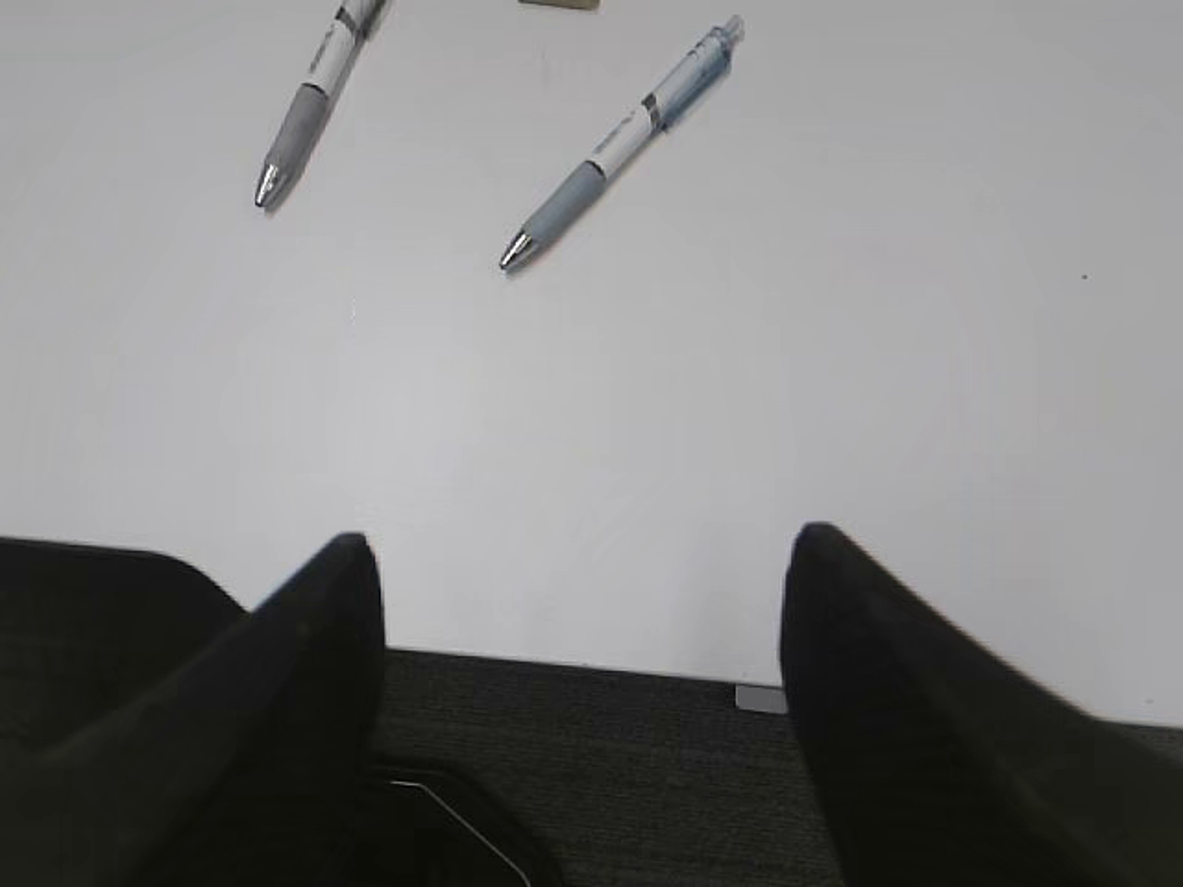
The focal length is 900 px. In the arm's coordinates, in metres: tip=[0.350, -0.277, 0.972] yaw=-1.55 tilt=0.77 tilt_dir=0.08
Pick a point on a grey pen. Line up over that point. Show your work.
Grey pen: at (708, 60)
Spot straight below the gripper: (609, 677)
Gap right in the image ≈ 0.044 m
Gap up in the image ≈ 0.236 m
Image right, in the arm's axes = (cos(yaw), sin(yaw)) = (cos(-1.55), sin(-1.55)) = (0.021, -1.000)
Image up, in the arm's axes = (-sin(yaw), cos(yaw)) = (1.000, 0.021)
Move = gap right * image right + gap up * image up = 0.044 * (0.021, -1.000) + 0.236 * (1.000, 0.021) = (0.237, -0.039) m
New position = tip + move = (0.350, -0.277) + (0.237, -0.039) = (0.587, -0.316) m
Distance to move = sqrt(0.237^2 + (-0.039)^2) = 0.240 m
Lined up already (within 0.02 m)? 0.240 >= 0.02, so no
